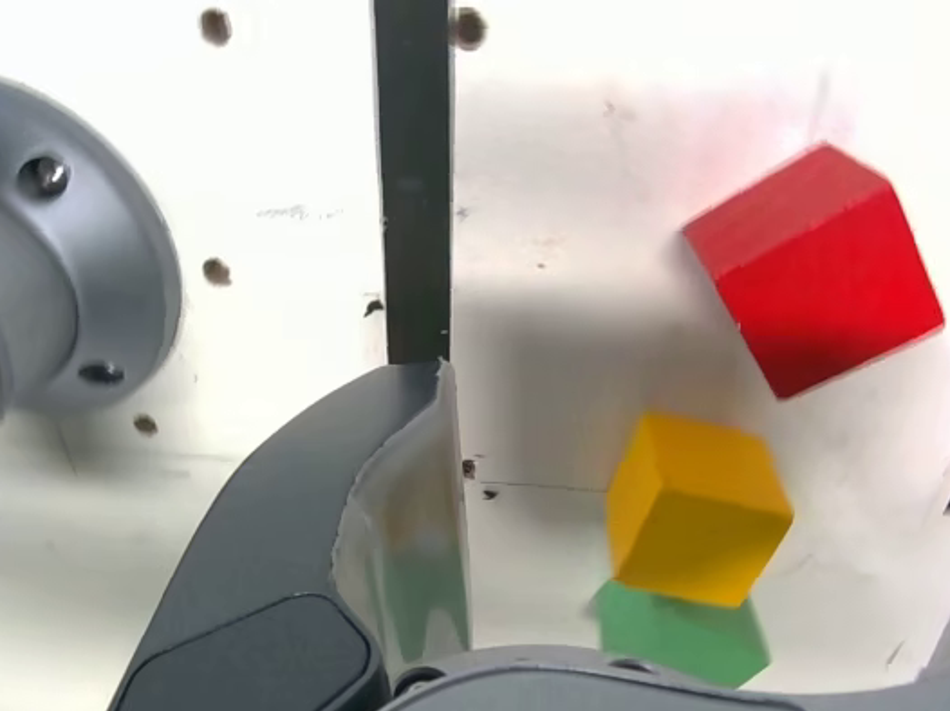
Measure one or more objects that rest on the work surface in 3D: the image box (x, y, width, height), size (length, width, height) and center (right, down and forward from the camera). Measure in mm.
- red cube: [685, 144, 260, 255]; [41, 40, 39]; [82, -23, 183] mm

